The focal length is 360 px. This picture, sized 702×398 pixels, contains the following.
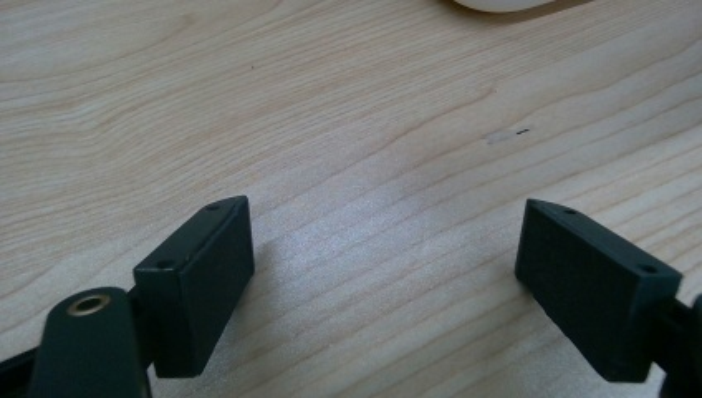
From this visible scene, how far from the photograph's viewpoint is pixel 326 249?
10.7 cm

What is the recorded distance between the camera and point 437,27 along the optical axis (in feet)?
0.505

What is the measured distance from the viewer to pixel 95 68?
13.9 centimetres

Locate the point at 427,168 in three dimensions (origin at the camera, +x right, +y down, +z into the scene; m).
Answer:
(0.026, -0.010, 0.120)

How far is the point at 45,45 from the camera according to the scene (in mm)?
145

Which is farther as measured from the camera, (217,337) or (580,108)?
(580,108)

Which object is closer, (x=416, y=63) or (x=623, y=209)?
(x=623, y=209)

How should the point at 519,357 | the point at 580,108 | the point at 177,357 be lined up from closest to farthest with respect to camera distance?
the point at 177,357, the point at 519,357, the point at 580,108

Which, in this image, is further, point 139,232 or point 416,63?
point 416,63

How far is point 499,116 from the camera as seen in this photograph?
131 mm

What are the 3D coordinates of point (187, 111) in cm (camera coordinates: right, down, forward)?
(-5.9, -3.2, 13.0)

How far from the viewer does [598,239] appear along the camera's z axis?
0.219 feet

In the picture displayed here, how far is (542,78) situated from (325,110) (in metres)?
0.086

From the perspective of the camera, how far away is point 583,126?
0.129 m

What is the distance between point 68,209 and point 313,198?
0.076 m

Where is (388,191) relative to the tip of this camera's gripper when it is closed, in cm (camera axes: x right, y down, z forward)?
(0.2, -1.0, 0.2)

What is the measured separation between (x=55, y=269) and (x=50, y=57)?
0.093m

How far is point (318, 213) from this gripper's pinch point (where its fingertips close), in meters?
0.020

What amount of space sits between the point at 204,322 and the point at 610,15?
0.654 feet

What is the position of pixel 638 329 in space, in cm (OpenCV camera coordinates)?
(4.7, 2.1, 5.9)

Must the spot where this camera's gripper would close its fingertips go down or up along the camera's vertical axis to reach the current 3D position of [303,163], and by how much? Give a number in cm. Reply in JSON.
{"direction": "up", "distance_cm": 1.9}

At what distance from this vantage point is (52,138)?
0.124m

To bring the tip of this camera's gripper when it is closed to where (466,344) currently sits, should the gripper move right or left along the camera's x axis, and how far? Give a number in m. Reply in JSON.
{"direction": "right", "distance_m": 0.021}

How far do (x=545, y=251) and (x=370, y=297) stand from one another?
4.6 cm

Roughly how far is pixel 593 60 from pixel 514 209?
0.083 metres

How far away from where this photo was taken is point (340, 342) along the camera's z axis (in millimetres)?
94

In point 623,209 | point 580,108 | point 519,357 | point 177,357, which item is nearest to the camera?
point 177,357
